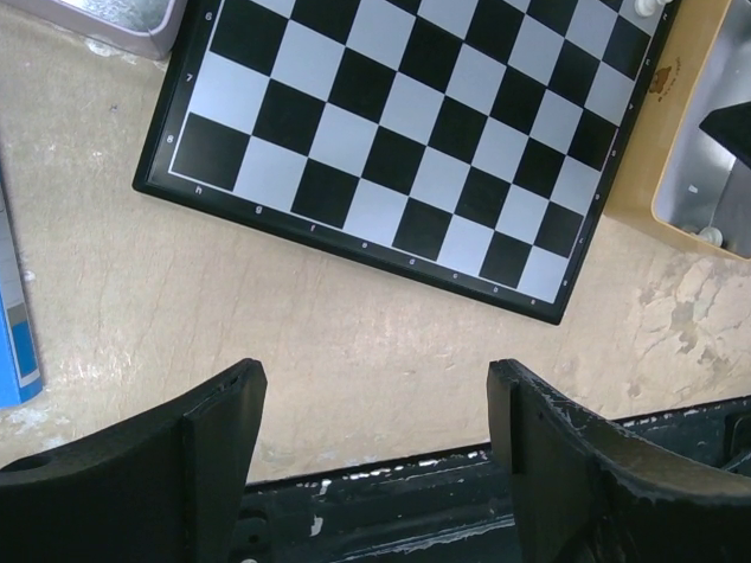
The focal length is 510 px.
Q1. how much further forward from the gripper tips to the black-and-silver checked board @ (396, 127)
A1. Approximately 18.2 centimetres

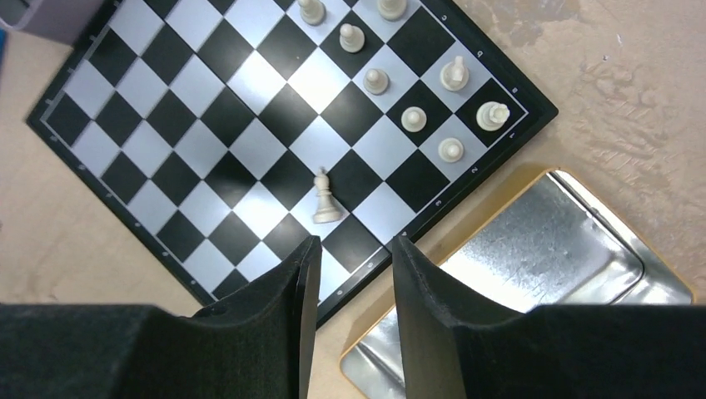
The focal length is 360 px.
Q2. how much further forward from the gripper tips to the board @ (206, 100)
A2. Approximately 13.8 centimetres

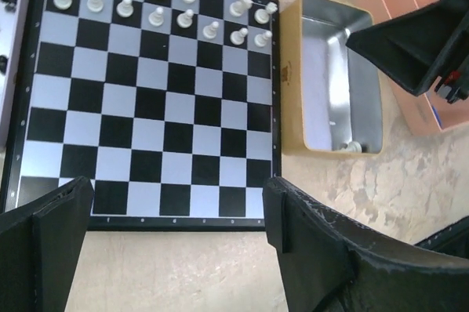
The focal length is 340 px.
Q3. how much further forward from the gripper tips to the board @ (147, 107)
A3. Approximately 16.4 centimetres

